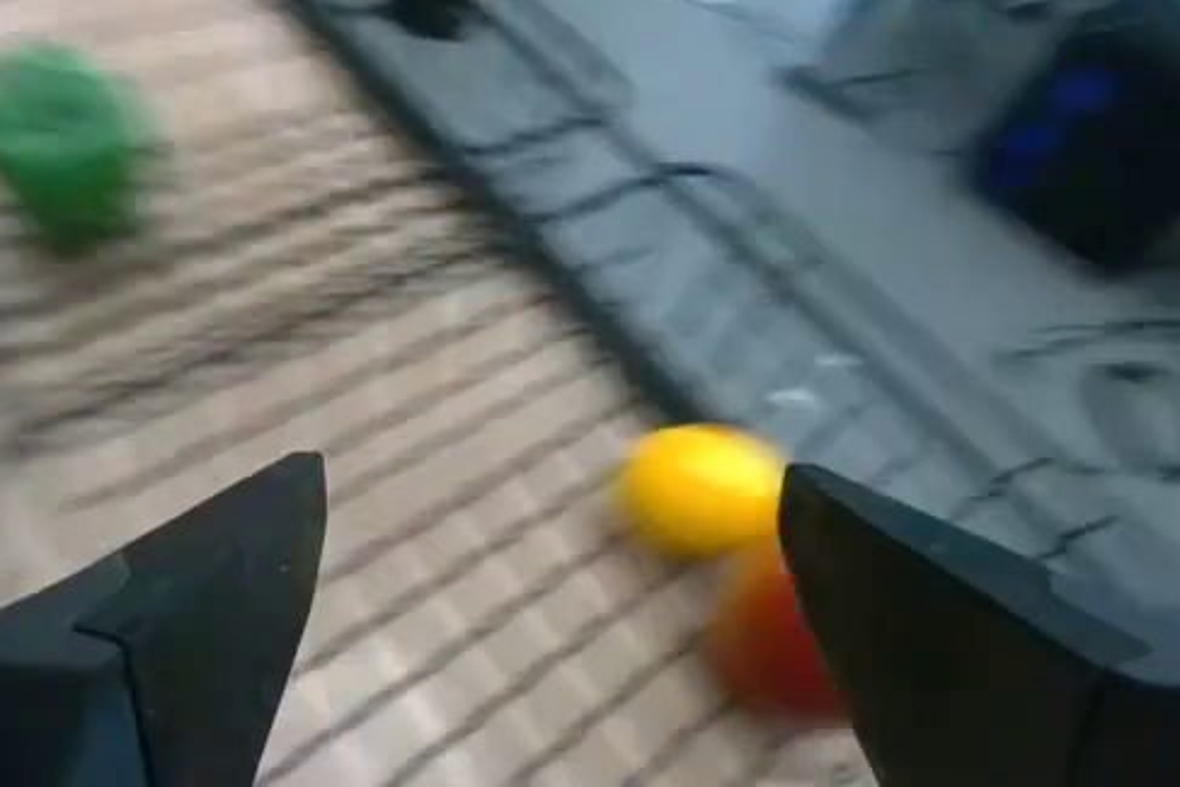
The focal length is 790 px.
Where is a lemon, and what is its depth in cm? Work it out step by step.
Location: (703, 473)
Edges: (688, 555), (709, 423)
Apparent size = √((709 − 688)² + (555 − 423)²) = 134 px
True size ≈ 5.4 cm
Depth = focal length × true size / apparent size = 790 × 5.4 / 134 = 31.8 cm
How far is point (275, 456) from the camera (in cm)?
33.4
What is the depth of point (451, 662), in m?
0.296
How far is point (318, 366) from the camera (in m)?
0.366
